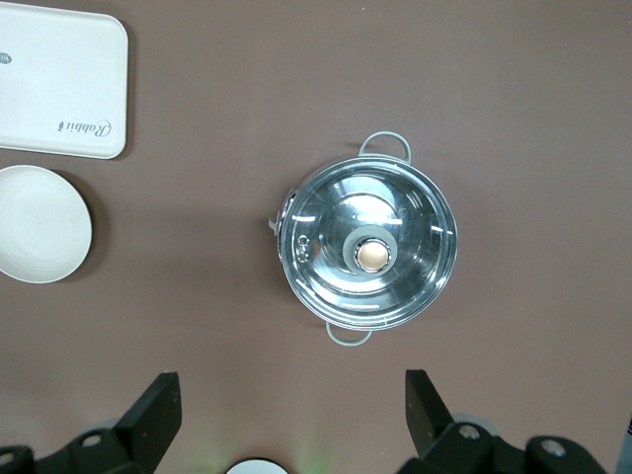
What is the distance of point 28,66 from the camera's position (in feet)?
1.995

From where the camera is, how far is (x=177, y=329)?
2.238 ft

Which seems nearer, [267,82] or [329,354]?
[267,82]

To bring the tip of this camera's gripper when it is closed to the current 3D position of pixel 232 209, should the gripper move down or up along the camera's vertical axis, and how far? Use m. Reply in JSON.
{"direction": "up", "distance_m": 0.108}

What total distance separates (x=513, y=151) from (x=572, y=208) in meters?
0.142

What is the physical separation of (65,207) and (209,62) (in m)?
0.345

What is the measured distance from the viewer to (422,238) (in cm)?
57.1

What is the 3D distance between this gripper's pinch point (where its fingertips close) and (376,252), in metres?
0.319

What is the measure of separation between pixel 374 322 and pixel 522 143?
38.4 cm

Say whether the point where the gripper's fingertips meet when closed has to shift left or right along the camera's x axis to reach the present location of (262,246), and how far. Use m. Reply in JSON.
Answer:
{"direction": "left", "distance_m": 0.085}

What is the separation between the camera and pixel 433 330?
2.222 ft

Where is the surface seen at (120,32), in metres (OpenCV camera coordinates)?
(-0.312, -0.326, 0.597)

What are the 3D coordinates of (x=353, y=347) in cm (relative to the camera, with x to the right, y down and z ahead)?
(6.2, 19.5, 68.6)

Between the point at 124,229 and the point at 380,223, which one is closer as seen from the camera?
the point at 380,223

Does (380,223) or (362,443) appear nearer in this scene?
(380,223)

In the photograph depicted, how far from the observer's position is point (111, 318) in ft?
2.232

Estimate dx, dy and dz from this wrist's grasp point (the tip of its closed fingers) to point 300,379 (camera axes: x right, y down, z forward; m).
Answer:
(-0.021, 0.198, 0.532)

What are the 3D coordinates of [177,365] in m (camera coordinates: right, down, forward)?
(-0.257, 0.232, 0.694)

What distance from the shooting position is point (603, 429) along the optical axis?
0.706 metres

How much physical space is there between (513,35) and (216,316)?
67.3cm

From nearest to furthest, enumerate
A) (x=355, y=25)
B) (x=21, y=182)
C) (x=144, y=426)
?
(x=144, y=426) → (x=355, y=25) → (x=21, y=182)

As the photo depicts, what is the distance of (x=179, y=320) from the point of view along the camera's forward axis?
26.74 inches

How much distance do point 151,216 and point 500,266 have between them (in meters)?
0.604

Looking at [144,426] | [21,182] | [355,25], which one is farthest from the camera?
[21,182]

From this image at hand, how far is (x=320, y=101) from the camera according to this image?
0.615m

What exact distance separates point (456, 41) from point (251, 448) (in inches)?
31.44

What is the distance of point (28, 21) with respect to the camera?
59.7 centimetres
